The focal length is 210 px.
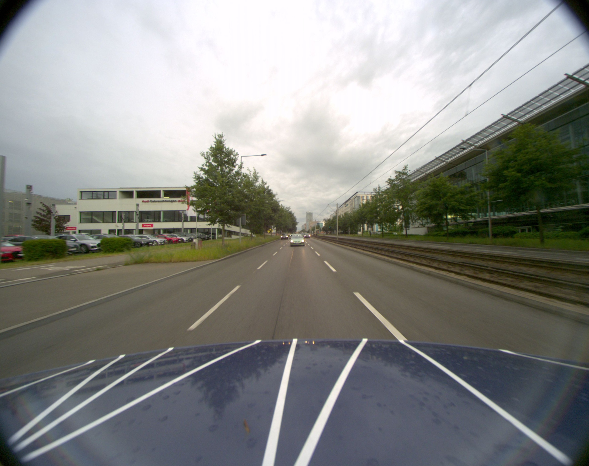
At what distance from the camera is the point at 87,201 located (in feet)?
149

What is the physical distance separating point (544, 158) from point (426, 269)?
62.8 ft

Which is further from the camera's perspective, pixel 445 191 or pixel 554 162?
pixel 445 191

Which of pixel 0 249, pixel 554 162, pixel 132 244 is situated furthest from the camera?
pixel 554 162

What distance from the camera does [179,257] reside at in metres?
12.1

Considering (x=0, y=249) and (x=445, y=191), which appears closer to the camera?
(x=0, y=249)

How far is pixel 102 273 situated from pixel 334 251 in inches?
576

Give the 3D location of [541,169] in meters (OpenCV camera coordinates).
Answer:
(20.71, -5.49, 17.40)

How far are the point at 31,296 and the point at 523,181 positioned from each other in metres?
30.9

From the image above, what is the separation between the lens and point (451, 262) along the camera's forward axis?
1021 centimetres

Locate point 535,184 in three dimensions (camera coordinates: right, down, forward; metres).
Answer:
(19.94, -4.24, 17.20)

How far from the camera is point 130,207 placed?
4534 cm

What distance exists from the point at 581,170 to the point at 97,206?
73.2 m

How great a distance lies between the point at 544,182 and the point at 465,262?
15.1 meters

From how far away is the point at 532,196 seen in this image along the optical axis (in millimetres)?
19234

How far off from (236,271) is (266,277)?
7.30ft

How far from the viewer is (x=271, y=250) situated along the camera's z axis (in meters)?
20.3

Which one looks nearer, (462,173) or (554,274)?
(554,274)

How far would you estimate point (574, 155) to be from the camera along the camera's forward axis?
17.3 m

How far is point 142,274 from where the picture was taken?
9.09 metres

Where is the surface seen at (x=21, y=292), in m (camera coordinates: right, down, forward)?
(-8.03, 1.68, 6.05)

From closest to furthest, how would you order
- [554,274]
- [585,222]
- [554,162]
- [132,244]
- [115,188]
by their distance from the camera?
[554,274] → [132,244] → [554,162] → [585,222] → [115,188]

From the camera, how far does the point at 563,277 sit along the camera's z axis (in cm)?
693
